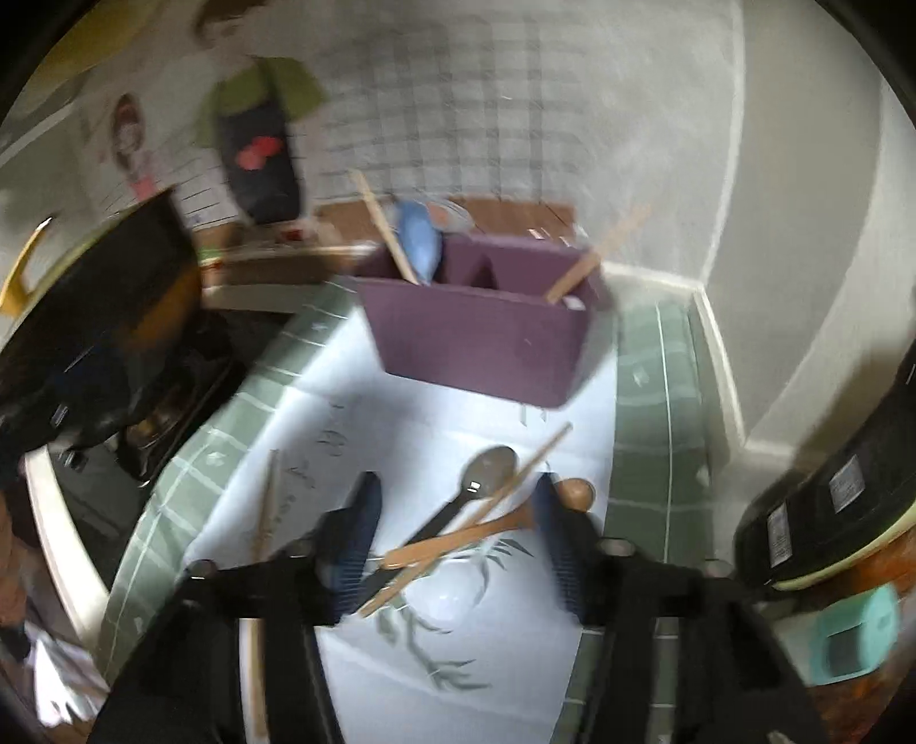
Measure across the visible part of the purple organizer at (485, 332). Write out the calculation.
Actual span: about 13.1 cm
Edge pixels: (460, 388), (493, 236)
Span in the image = sqrt((493 - 460)^2 + (388 - 236)^2) = 156 px
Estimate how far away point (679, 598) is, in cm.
5.5
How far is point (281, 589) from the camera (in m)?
0.061
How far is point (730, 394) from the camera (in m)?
0.207
